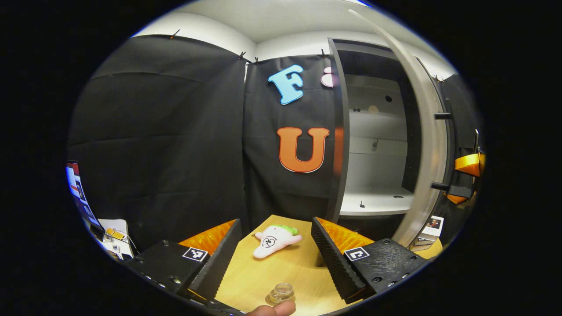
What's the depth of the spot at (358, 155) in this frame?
52.0cm.

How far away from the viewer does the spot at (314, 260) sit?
42.1cm.

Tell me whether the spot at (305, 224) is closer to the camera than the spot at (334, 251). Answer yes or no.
No.

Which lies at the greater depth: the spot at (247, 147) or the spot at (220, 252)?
The spot at (247, 147).

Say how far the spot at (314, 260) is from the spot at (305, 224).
31.1cm.

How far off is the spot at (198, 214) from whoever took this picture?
68.1cm.

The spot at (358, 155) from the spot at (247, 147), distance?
64.0cm.

